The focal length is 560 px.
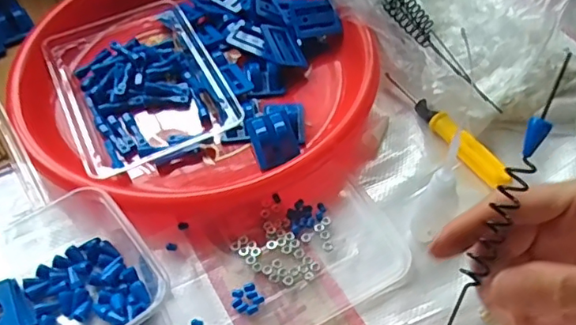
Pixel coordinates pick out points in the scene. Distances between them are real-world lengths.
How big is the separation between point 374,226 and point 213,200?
4.85 inches

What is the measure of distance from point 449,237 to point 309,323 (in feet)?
0.507

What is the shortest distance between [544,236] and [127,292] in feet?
0.864

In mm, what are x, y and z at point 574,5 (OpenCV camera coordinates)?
(292, -160, 566)

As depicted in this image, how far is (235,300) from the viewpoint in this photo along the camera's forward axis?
37.0 centimetres

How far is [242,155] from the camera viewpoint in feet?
1.501

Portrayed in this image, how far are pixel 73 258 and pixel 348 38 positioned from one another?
11.76 inches

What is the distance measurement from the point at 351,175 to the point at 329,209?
39mm

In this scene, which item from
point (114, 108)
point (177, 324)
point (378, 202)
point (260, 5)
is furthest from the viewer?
point (260, 5)

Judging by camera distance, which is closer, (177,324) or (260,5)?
(177,324)

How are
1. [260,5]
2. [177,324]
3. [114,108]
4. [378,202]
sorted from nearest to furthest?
[177,324] < [378,202] < [114,108] < [260,5]

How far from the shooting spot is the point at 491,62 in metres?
0.475

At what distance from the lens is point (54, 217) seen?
0.430 meters

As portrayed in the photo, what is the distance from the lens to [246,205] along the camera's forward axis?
42.2 centimetres

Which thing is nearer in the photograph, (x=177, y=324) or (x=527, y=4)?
(x=177, y=324)

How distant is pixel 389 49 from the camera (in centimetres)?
48.9

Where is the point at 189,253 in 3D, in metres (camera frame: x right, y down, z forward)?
(-0.071, 0.065, 0.402)

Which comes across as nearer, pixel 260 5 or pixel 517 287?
pixel 517 287

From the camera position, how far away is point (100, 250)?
0.401m

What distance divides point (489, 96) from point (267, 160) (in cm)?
19.0

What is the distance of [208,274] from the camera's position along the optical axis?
392mm

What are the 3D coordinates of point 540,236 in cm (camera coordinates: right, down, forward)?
(11.9, 3.5, 25.8)

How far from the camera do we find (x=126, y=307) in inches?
14.61
